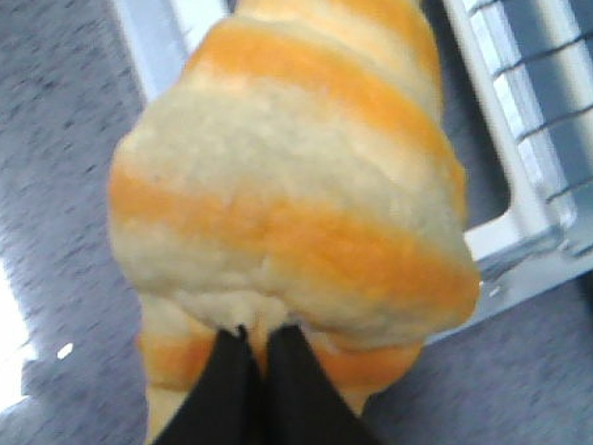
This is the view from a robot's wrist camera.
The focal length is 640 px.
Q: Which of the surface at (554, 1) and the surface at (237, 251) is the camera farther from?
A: The surface at (554, 1).
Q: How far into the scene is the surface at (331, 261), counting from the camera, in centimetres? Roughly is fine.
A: 11 centimeters.
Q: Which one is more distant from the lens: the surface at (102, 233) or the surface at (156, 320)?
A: The surface at (102, 233).
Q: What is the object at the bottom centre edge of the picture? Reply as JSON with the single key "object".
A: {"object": "black gripper"}
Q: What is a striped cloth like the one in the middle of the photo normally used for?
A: Wiping or drying things
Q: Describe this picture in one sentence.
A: A dark gripper holds a bunched-up cream cloth with orange stripes above a dark speckled surface, with a pale rack or tray frame behind it.
